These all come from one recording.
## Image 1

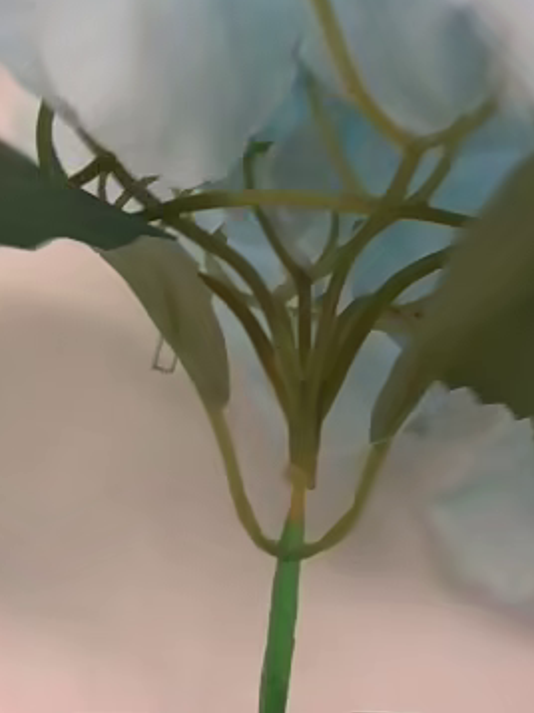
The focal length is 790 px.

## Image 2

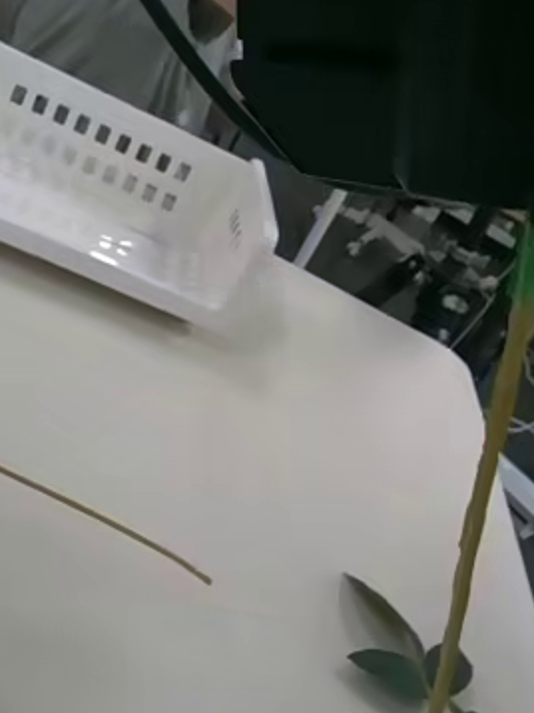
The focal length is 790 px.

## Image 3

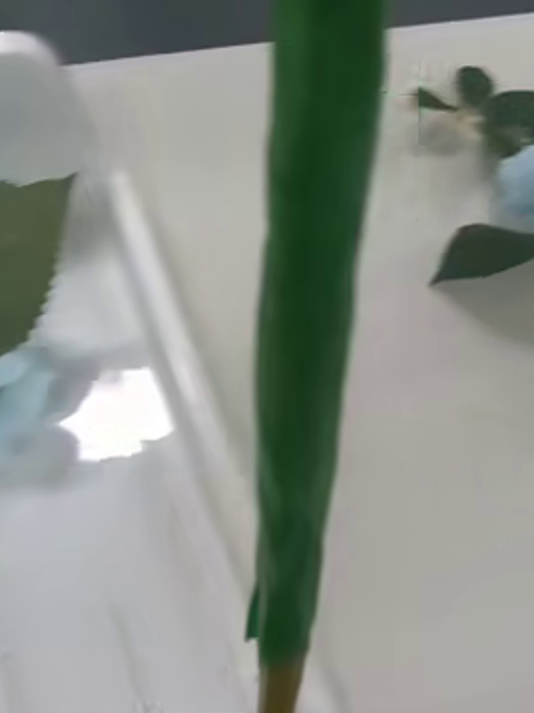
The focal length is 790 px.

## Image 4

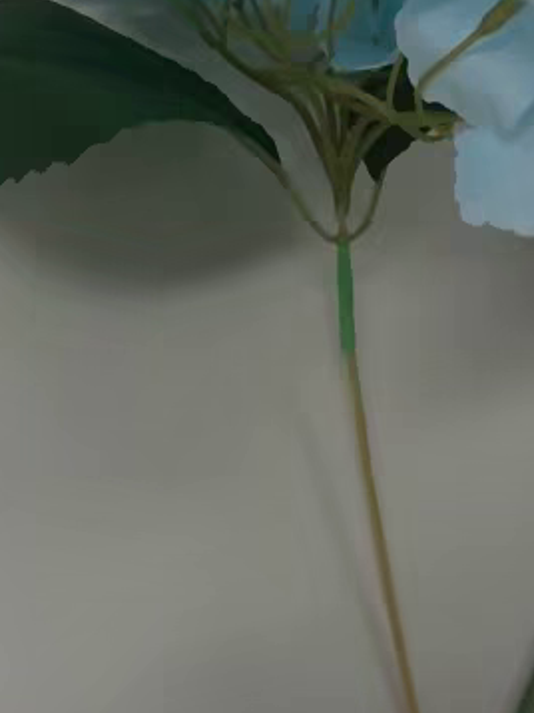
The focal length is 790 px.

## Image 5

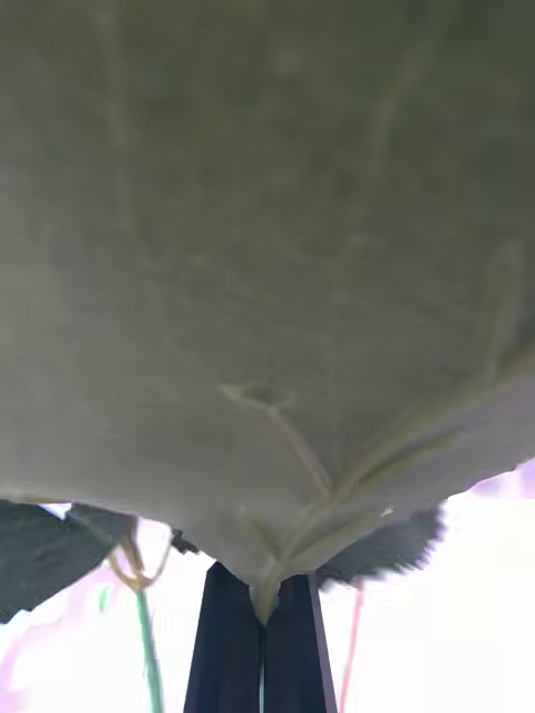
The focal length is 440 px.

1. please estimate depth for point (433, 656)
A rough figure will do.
23 centimetres
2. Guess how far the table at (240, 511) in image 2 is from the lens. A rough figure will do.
55 centimetres
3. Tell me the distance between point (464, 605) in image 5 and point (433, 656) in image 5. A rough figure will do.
3 centimetres
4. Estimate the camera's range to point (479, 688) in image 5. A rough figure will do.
22 centimetres
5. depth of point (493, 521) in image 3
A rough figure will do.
39 centimetres
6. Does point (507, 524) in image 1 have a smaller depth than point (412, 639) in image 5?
Yes
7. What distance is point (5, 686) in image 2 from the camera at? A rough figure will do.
36 centimetres
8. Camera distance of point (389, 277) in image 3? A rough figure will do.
45 centimetres
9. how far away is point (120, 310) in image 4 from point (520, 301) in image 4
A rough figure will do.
13 centimetres
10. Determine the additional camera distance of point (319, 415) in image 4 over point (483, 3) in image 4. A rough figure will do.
9 centimetres
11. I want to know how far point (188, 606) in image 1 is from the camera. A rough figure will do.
18 centimetres
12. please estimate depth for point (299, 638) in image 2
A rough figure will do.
48 centimetres
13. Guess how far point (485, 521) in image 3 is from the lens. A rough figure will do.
39 centimetres
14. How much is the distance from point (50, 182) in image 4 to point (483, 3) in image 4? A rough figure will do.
12 centimetres
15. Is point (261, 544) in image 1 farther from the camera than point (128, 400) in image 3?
No
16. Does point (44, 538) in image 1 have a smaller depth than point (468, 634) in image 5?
Yes
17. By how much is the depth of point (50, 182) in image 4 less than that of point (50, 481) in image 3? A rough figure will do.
15 centimetres
